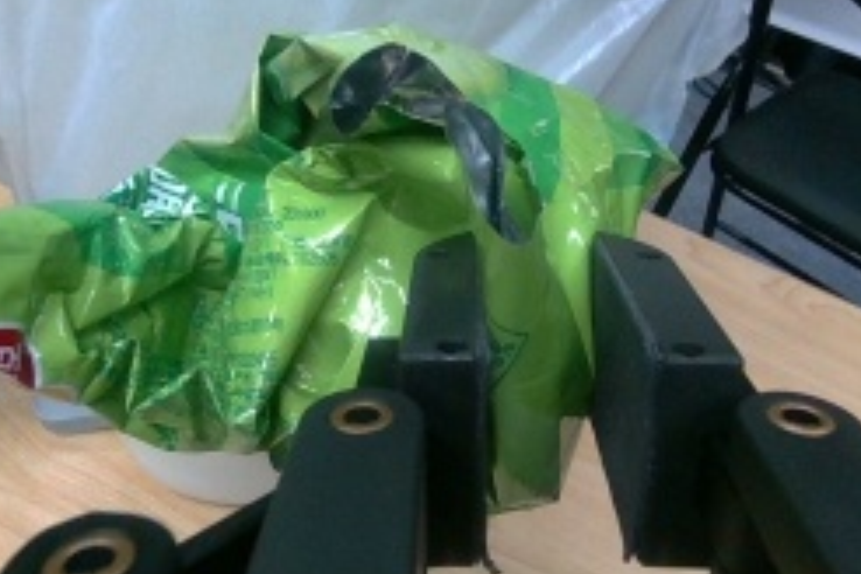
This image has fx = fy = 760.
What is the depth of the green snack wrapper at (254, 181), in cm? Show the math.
Physical size ≈ 6.1 cm
Opposite edges: (158, 446), (308, 35)
Size in pixels = √((308 − 158)² + (446 − 35)²) = 438 px
Distance from the camera = focal length × physical size ÷ size in pixels = 760 × 6.1 ÷ 438 = 10.6 cm
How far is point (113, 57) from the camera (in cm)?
15.7
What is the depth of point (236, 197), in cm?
11.2
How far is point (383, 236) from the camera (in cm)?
10.7
